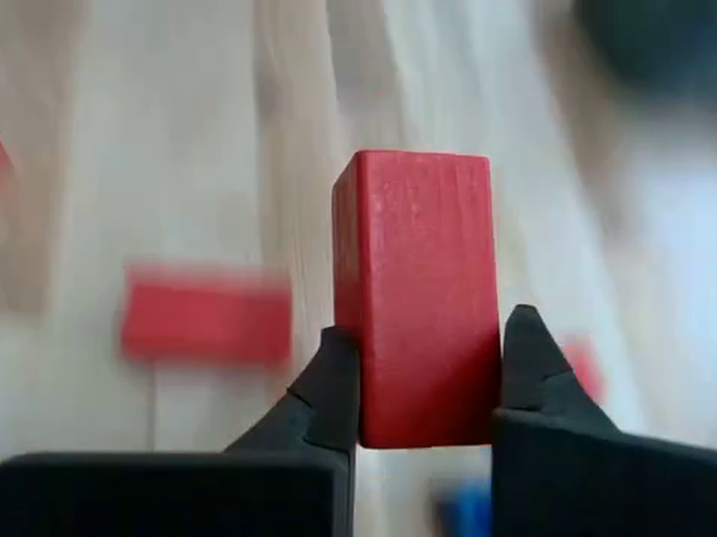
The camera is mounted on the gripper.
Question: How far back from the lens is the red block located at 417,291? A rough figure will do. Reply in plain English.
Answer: From where the picture was taken, the red block located at 417,291 is about 10 cm away.

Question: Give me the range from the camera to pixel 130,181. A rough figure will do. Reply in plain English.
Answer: Pixel 130,181 sits 21 cm from the camera.

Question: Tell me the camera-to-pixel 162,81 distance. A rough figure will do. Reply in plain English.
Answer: The distance between the lens and pixel 162,81 is 23 cm.

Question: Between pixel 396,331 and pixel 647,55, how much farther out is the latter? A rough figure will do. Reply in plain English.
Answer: Seen from the camera, pixel 647,55 lies further off than pixel 396,331 by about 19 cm.

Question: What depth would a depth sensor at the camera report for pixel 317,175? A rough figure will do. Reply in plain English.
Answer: Measured from the camera, pixel 317,175 is 24 cm away.

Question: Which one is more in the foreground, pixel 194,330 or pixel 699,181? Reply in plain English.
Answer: Between pixel 194,330 and pixel 699,181, the one that comes first in depth is pixel 194,330.

